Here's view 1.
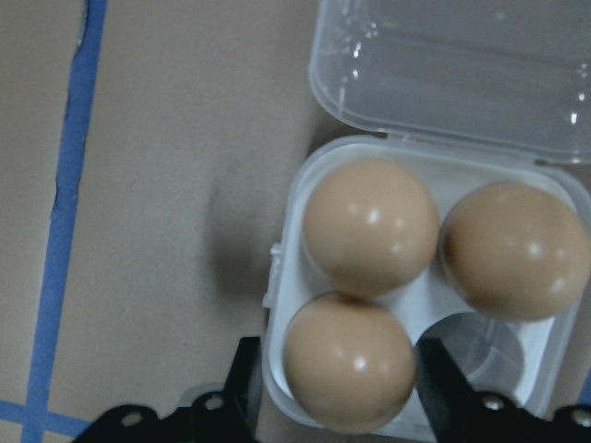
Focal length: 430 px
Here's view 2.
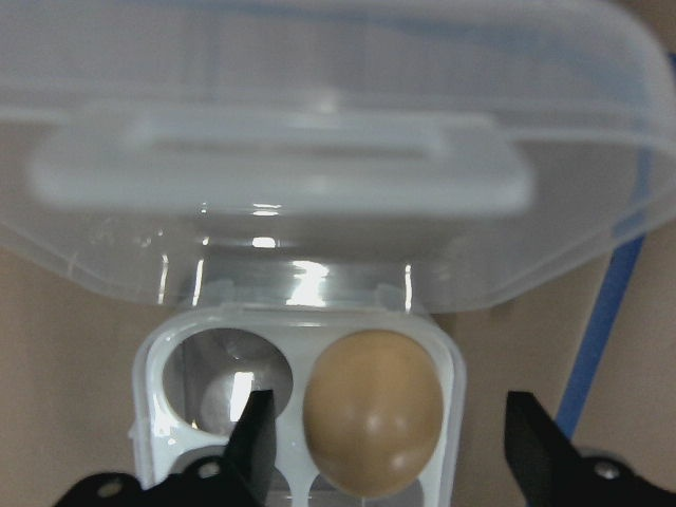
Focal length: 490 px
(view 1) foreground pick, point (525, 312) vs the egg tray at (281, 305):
Point (525, 312)
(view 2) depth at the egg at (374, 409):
13.6 cm
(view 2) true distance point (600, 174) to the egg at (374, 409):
11.6 cm
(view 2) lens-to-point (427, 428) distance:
13.7 cm
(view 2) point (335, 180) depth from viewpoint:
16.7 cm
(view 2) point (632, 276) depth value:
18.6 cm
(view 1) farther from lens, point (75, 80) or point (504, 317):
Point (75, 80)
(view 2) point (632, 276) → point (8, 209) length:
22.8 cm
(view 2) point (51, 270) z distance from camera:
17.6 cm
